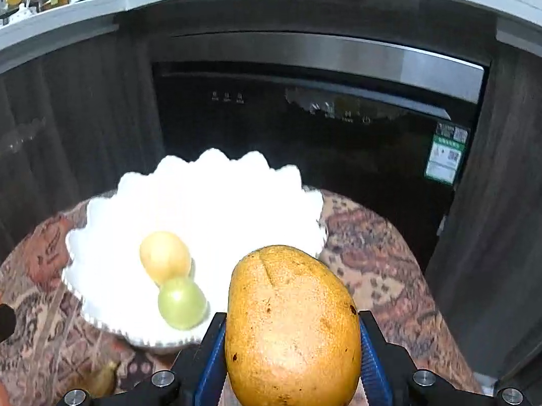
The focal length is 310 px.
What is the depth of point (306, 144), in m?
0.49
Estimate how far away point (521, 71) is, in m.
0.26
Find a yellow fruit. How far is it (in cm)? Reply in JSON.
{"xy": [291, 318], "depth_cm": 9.4}
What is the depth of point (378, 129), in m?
0.41
